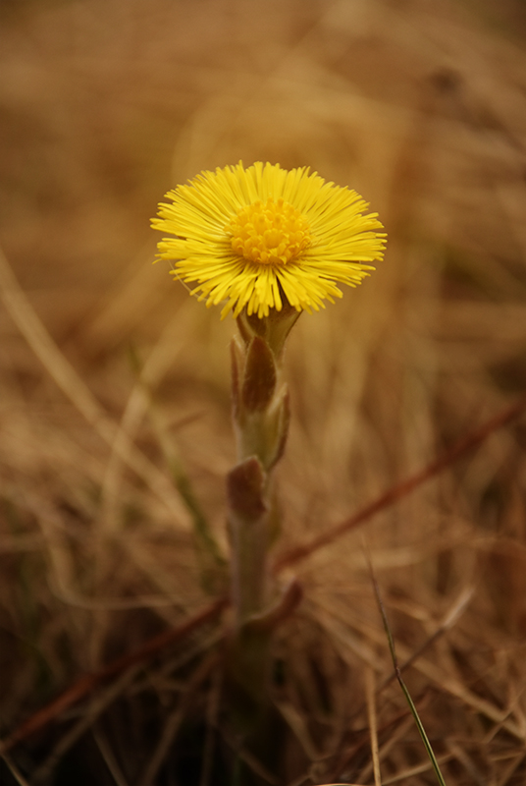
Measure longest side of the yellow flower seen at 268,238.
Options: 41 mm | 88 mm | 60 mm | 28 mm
28 mm
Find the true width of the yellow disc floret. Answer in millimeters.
10 mm.
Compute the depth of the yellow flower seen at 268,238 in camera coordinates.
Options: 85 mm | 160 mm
85 mm
